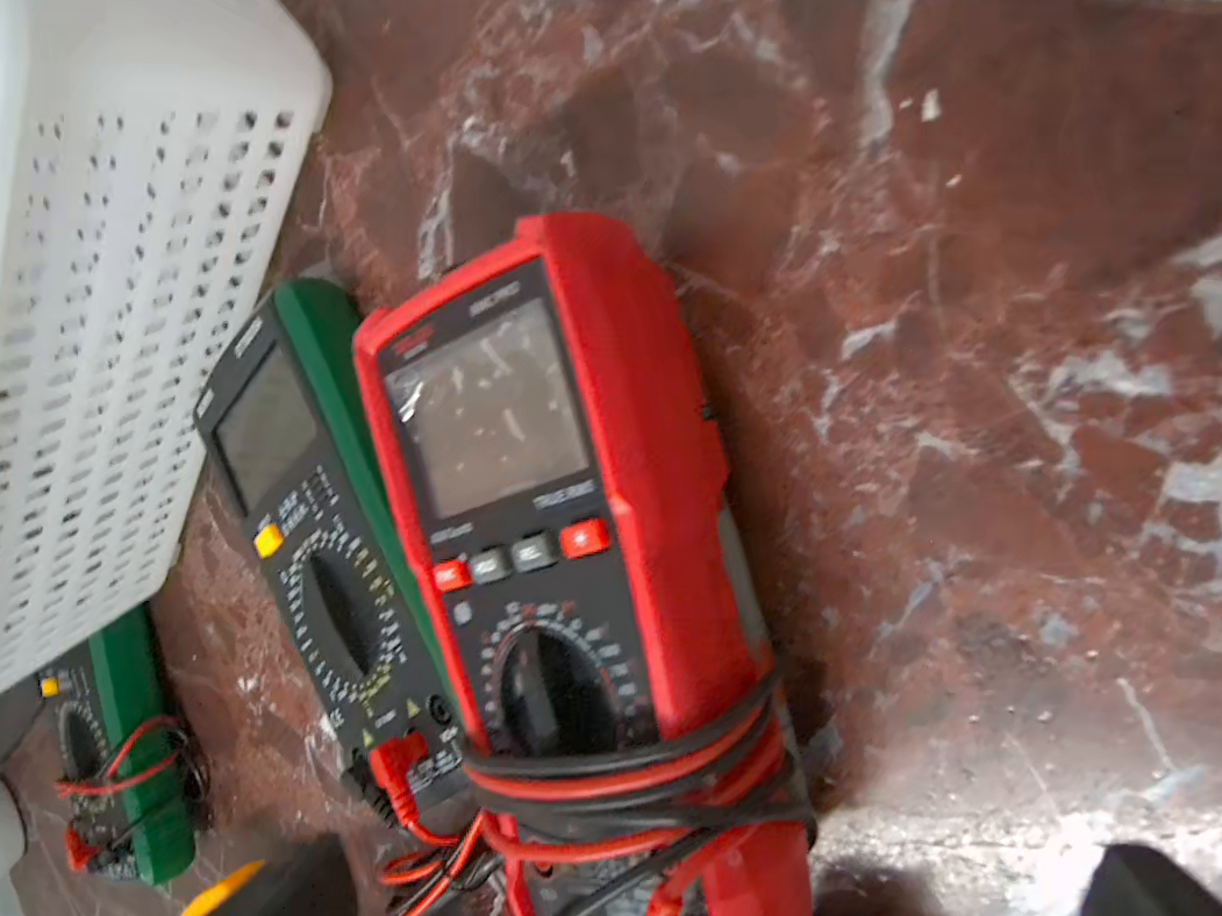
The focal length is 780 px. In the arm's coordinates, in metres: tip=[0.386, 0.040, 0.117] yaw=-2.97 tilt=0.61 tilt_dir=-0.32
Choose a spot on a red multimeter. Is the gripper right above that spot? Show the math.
Red multimeter: at (548, 441)
Going straight down, the gripper lands at: (957, 581)
Offset right in the picture ≈ -0.081 m
Offset up in the picture ≈ 0.031 m
Picture right, in the arm's axes = (cos(yaw), sin(yaw)) = (cos(-2.97), sin(-2.97)) = (-0.985, -0.171)
Picture up, in the arm's axes = (-sin(yaw), cos(yaw)) = (0.171, -0.985)
Move = offset right × picture right + offset up × picture up = -0.081 × (-0.985, -0.171) + 0.031 × (0.171, -0.985) = (0.085, -0.017) m
Goal = tip + move = (0.386, 0.040) + (0.085, -0.017) = (0.471, 0.023) m
Length of the move = √(0.085² + (-0.017)²) = 0.087 m
Lined up (within 0.02 m)? 0.087 ≥ 0.02, so no
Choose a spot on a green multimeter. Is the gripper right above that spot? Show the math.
Green multimeter: at (277, 412)
Going straight down, the gripper lands at: (957, 581)
Offset right in the picture ≈ -0.228 m
Offset up in the picture ≈ 0.020 m
Picture right, in the arm's axes = (cos(yaw), sin(yaw)) = (cos(-2.97), sin(-2.97)) = (-0.985, -0.171)
Picture up, in the arm's axes = (-sin(yaw), cos(yaw)) = (0.171, -0.985)
Move = offset right × picture right + offset up × picture up = -0.228 × (-0.985, -0.171) + 0.020 × (0.171, -0.985) = (0.228, 0.019) m
Goal = tip + move = (0.386, 0.040) + (0.228, 0.019) = (0.614, 0.059) m
Length of the move = √(0.228² + 0.019²) = 0.229 m
Lined up (within 0.02 m)? 0.229 ≥ 0.02, so no
